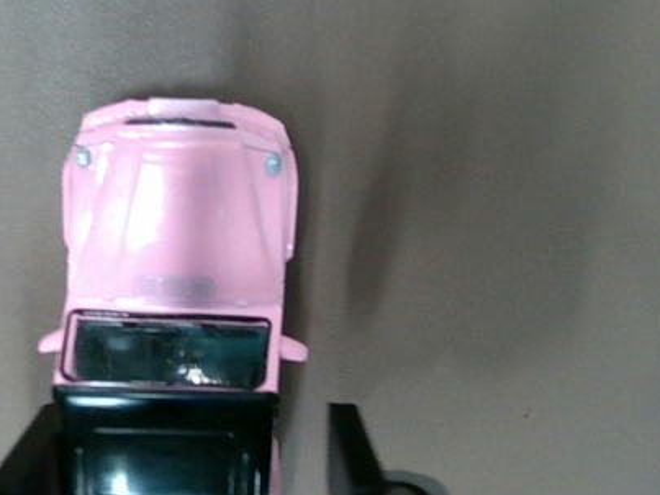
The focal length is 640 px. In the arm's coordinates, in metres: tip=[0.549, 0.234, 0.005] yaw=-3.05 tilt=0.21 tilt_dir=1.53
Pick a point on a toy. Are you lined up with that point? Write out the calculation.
Toy: pixel (177, 233)
Spot straight below the gripper: (199, 430)
Gap right in the image: about 0.000 m
Gap up in the image: about 0.061 m
Image right, in the arm's axes = (cos(yaw), sin(yaw)) = (cos(-3.05), sin(-3.05)) = (-0.996, -0.091)
Image up, in the arm's axes = (-sin(yaw), cos(yaw)) = (0.091, -0.996)
Move = gap right * image right + gap up * image up = 0.000 * (-0.996, -0.091) + 0.061 * (0.091, -0.996) = (0.006, -0.061) m
Target = tip + move = (0.549, 0.234) + (0.006, -0.061) = (0.555, 0.173) m
Length of the move = sqrt(0.006^2 + (-0.061)^2) = 0.061 m
Lined up (within 0.02 m)? 0.061 >= 0.02, so no
